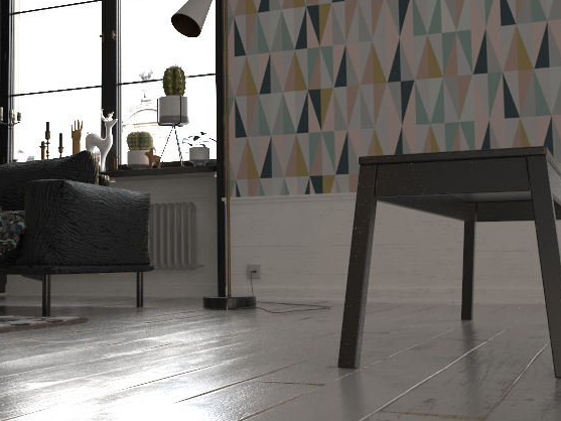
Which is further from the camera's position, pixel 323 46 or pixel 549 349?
pixel 323 46

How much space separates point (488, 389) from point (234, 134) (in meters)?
3.74

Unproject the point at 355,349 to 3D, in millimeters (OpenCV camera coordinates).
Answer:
(155, 294, 1921)

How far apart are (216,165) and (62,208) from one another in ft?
5.40

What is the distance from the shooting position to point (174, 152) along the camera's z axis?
3991 centimetres

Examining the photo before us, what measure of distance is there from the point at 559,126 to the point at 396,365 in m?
2.97

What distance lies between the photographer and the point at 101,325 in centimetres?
316

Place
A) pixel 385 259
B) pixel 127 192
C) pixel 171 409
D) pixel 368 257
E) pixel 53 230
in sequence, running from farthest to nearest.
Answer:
pixel 385 259
pixel 127 192
pixel 53 230
pixel 368 257
pixel 171 409

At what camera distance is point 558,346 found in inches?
70.5

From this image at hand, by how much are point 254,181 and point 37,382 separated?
3546 millimetres

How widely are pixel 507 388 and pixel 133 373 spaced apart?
2.37 ft

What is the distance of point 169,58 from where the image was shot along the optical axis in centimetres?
4022

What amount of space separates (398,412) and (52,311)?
9.71 feet

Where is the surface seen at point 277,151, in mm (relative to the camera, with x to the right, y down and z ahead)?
(-19, -339, 5137)

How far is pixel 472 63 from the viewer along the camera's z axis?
4788 mm

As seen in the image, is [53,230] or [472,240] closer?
[472,240]

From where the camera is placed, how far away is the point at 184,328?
3.06m

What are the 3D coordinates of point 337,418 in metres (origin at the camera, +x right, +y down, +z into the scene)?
(0.08, 0.30, 1.32)

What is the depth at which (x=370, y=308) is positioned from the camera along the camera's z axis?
4.19 m

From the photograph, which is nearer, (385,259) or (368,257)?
(368,257)

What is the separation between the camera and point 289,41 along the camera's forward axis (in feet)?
16.9

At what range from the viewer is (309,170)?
507cm

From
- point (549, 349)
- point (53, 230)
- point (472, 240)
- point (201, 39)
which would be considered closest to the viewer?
point (549, 349)
